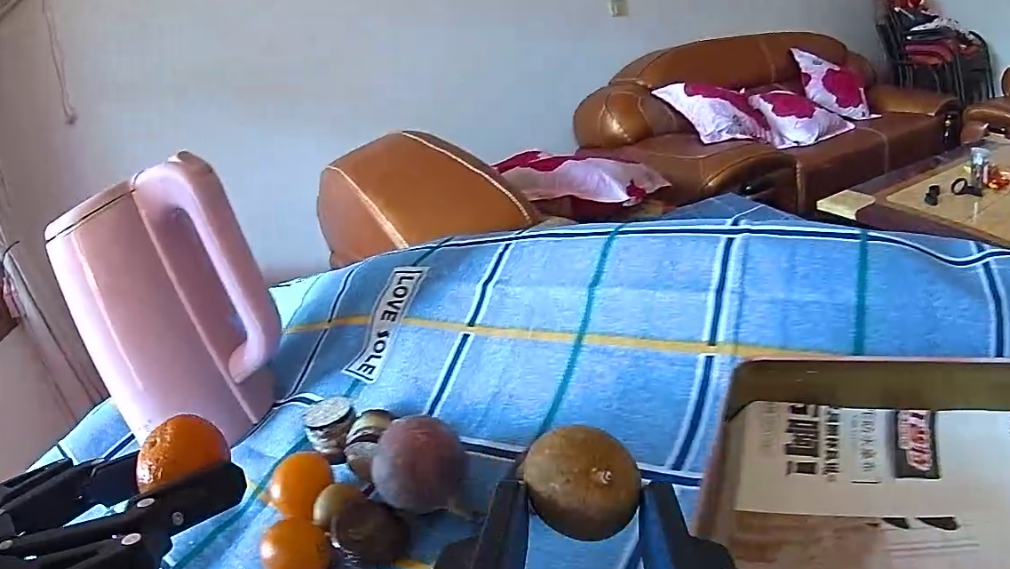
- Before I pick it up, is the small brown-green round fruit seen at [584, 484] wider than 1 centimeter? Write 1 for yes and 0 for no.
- 1
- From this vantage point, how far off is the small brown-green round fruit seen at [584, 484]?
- 116 millimeters.
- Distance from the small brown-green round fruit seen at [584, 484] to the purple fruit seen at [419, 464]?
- 140 millimeters.
